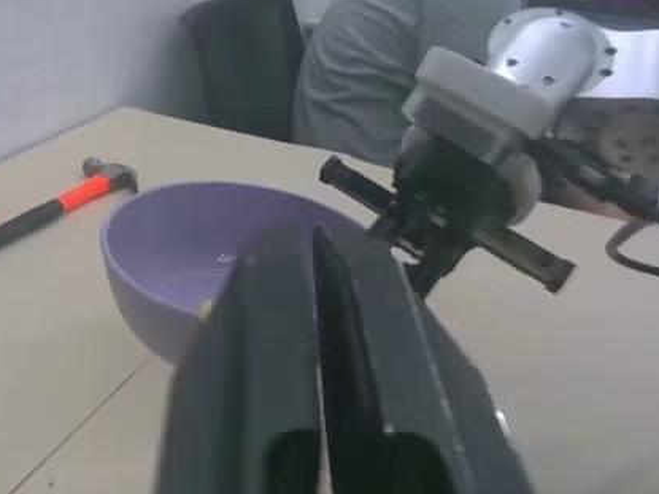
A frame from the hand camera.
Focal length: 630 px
Work out how far point (391, 2) is from the camera's viewpoint.
(A) 163.5 cm (B) 55.6 cm (C) 95.4 cm (D) 32.5 cm
Answer:
(C)
Pick the nearer of point (13, 167) and point (173, 38).
(A) point (13, 167) (B) point (173, 38)
Answer:
(A)
what's the real distance point (100, 388) to point (391, 2)
(A) 75.3 cm (B) 106.1 cm
Answer:
(A)
